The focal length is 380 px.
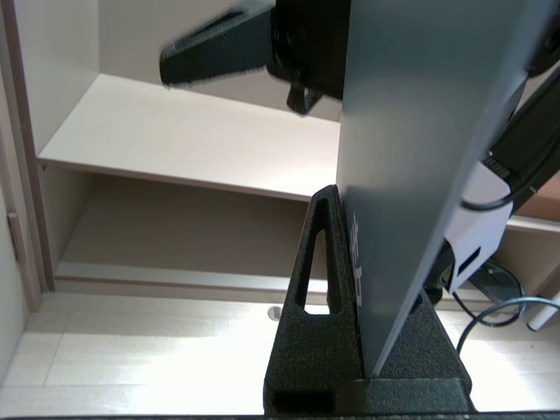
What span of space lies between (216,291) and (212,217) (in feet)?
0.922

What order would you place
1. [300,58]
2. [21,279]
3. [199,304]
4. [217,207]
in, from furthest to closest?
[217,207] → [199,304] → [21,279] → [300,58]

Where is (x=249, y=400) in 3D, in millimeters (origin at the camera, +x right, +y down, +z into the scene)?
(-72, 456, 901)

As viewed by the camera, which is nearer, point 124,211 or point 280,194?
point 280,194

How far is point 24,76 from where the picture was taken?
65.3 centimetres

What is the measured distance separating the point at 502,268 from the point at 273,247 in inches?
37.95

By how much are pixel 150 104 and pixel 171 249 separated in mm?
399

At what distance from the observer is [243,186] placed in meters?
0.867

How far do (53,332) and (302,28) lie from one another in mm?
963

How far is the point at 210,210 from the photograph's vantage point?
4.174 ft

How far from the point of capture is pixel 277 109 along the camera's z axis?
1190 millimetres

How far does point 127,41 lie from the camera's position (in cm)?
103.9

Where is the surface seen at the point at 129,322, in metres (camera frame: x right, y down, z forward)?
(-0.373, 0.282, 0.964)

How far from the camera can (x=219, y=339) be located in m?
1.003

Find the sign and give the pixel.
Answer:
[418, 146]

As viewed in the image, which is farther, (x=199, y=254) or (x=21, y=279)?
(x=199, y=254)

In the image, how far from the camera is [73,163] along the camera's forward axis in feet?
2.539

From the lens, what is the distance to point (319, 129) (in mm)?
1193
